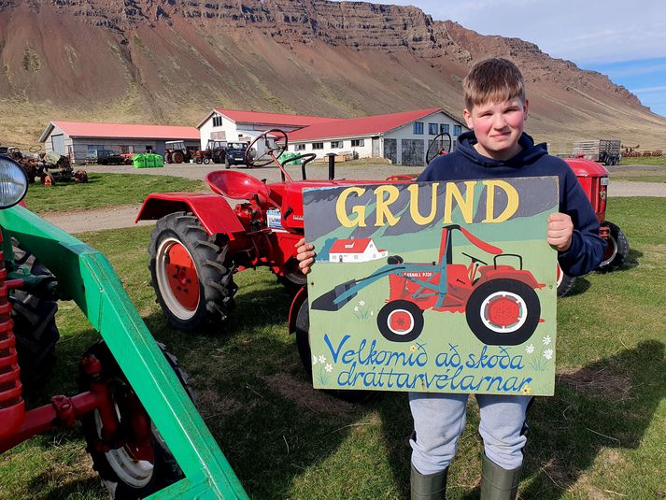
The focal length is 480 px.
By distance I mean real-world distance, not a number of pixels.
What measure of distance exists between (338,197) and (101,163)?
35.0 m

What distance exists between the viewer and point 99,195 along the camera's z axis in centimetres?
1409

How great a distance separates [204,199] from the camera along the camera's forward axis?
3.79 metres

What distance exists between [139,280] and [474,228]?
4.66 meters

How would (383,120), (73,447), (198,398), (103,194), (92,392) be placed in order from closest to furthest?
(92,392) → (73,447) → (198,398) → (103,194) → (383,120)

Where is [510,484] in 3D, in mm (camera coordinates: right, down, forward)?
(596, 787, 1618)

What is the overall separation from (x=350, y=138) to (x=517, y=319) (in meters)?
35.3

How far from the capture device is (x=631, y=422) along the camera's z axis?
260 cm

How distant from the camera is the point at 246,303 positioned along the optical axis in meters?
4.55

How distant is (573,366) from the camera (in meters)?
3.27

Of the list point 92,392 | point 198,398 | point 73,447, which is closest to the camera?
point 92,392

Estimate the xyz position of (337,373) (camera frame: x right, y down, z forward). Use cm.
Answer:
(2, 43, 166)

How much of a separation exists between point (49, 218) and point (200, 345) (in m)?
9.43

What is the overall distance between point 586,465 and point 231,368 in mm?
2122

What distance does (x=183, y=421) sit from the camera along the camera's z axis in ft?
4.43

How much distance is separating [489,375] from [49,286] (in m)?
1.67

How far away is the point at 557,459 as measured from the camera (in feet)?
7.61

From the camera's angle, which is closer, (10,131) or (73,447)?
(73,447)

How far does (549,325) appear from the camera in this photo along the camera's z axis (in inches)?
58.1

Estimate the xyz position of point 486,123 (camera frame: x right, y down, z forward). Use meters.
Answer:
(0.48, -0.39, 1.50)

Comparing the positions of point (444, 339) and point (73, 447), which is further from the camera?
point (73, 447)

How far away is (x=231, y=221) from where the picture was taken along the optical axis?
3.68m
